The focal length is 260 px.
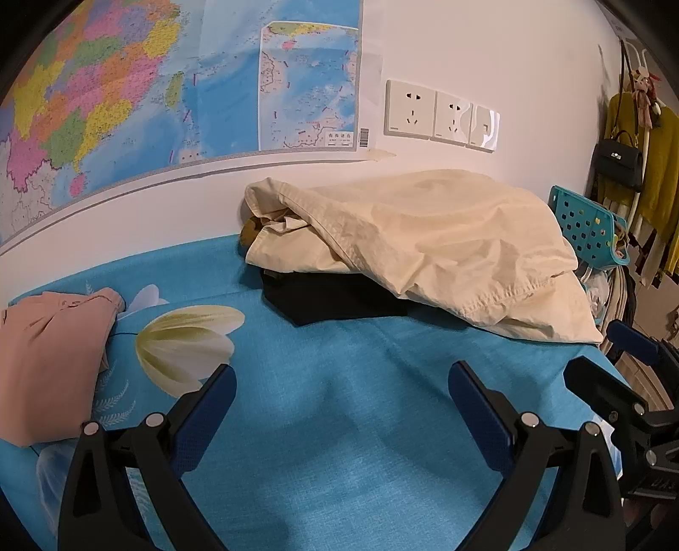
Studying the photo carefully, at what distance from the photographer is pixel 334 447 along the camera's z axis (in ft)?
0.545

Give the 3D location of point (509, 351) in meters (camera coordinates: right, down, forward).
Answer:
(0.187, 0.067, 0.240)

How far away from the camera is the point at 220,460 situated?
0.481 ft

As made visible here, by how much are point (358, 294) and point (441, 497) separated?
0.653ft

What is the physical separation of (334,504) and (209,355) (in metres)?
0.178

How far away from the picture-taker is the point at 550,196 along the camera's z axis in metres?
0.506

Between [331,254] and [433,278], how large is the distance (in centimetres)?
10.0

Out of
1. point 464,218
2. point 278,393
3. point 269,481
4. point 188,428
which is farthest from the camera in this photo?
point 464,218

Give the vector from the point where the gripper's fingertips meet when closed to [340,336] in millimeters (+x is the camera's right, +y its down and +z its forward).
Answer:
(0, 11, 128)

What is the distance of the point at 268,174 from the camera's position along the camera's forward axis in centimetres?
29.9

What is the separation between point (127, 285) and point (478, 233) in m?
0.469

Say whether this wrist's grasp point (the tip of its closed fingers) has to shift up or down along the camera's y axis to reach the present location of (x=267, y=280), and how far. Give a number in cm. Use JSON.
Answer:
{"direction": "up", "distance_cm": 4.6}

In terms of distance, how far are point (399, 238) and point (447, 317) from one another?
10.9 centimetres

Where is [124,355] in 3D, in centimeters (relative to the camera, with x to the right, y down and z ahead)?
(-23.9, 7.2, 20.6)

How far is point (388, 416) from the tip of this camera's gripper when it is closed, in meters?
0.096

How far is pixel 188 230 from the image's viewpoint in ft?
0.986

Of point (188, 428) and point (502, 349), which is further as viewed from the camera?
point (502, 349)

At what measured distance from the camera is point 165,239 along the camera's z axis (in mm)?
294

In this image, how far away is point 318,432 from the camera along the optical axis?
6.91 inches

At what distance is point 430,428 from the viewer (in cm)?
17.8

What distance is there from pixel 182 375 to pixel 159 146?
0.860 ft

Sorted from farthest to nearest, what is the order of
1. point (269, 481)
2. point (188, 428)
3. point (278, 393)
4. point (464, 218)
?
point (464, 218), point (278, 393), point (269, 481), point (188, 428)

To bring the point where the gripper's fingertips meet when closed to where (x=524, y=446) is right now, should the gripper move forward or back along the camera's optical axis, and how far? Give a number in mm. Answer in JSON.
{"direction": "back", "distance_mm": 82}

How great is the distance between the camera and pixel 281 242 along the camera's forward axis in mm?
254

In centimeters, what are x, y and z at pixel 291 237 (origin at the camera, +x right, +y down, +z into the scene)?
(-4.9, -5.3, 25.2)

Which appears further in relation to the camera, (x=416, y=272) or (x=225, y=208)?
(x=225, y=208)

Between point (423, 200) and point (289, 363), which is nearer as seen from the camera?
point (289, 363)
